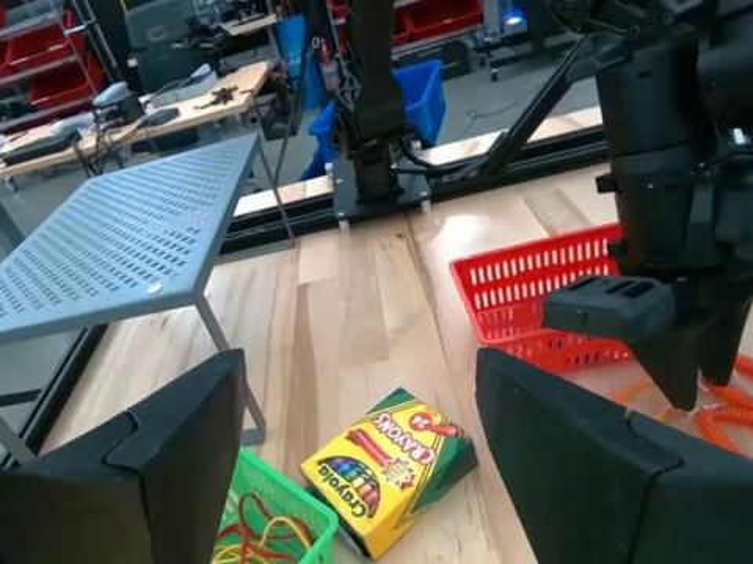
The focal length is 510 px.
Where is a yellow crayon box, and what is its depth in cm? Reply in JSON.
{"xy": [381, 472], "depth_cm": 32.9}
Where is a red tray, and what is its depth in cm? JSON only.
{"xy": [507, 276], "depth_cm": 44.4}
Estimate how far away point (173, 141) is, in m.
2.489
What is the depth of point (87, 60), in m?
3.954
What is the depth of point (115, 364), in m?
0.565
